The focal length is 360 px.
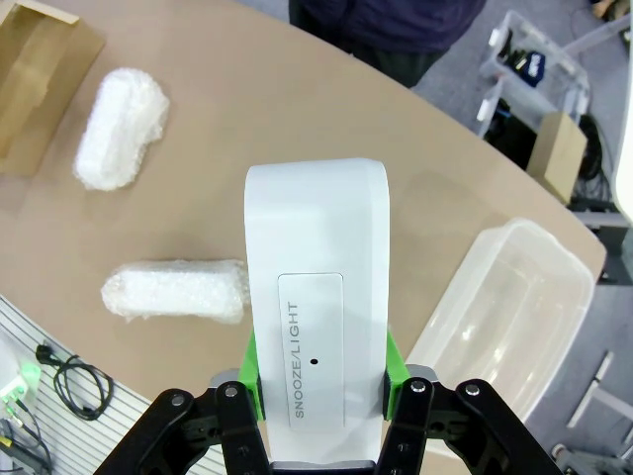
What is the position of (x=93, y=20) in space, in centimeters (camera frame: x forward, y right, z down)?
(42.4, -36.4, -36.6)

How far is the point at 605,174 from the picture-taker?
4.900 ft

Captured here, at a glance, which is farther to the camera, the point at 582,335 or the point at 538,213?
the point at 582,335

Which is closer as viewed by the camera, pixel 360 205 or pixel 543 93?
pixel 360 205

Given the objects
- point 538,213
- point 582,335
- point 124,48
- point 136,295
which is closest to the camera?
point 136,295

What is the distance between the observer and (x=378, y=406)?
0.120 meters

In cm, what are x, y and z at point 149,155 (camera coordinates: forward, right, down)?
(45.8, -23.3, -12.5)

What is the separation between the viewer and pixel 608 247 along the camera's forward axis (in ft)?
3.479

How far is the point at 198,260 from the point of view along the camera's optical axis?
47.7 cm

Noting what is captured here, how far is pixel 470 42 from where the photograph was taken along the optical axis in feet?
4.583

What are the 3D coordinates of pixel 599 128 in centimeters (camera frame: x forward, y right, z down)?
(147.2, 155.6, -64.3)

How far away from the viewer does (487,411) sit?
0.293 feet

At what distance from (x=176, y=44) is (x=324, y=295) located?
0.501 m

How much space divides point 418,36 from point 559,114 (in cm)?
110.5

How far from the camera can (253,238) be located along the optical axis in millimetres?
104

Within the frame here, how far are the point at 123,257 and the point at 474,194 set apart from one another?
52.1 centimetres

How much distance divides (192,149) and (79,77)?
0.768ft

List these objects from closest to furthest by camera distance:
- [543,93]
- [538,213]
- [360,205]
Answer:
[360,205] < [538,213] < [543,93]

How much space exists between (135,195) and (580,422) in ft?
8.183

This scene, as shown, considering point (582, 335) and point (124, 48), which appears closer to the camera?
point (124, 48)

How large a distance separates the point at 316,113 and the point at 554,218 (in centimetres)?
42.4

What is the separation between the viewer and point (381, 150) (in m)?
0.482

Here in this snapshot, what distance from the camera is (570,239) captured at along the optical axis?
0.523 meters
